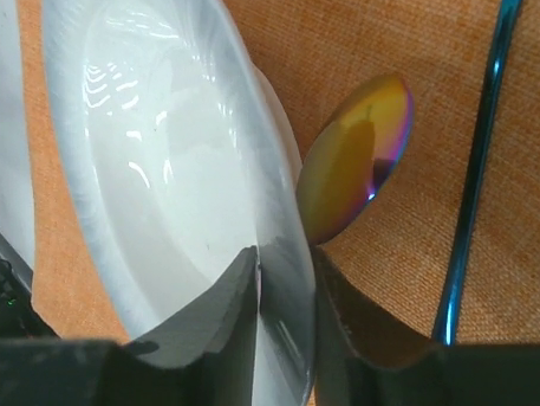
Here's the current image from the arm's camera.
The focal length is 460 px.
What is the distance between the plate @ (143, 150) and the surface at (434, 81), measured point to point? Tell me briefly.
Close to 14.2 cm.

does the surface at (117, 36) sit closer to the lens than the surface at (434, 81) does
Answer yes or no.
no

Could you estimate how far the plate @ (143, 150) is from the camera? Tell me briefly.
Approximately 22.3 cm.

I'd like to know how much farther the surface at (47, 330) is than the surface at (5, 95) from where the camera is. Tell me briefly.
My estimate is 10.6 cm.

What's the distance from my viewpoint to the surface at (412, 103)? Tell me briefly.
13.7 cm, roughly.

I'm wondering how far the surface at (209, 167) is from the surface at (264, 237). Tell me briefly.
That's roughly 7.1 cm.

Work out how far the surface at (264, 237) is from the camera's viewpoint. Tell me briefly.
I'd say 13.2 cm.

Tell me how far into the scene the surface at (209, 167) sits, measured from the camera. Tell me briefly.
Its depth is about 19.5 cm.

